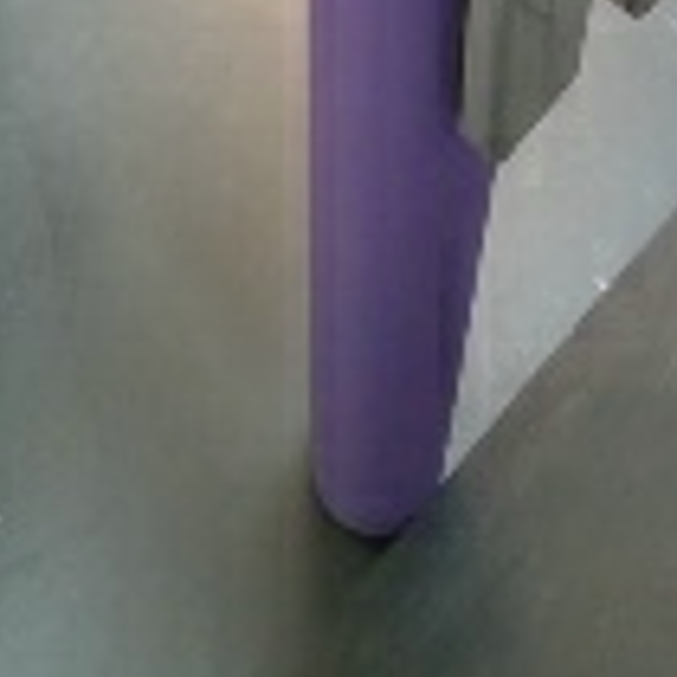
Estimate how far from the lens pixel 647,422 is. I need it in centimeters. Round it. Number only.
21
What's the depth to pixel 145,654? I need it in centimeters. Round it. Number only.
23
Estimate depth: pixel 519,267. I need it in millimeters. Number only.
267
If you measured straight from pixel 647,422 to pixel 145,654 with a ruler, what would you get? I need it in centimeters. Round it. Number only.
12
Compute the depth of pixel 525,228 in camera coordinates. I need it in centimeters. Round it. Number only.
27
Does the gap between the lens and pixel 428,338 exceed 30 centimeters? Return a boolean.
false
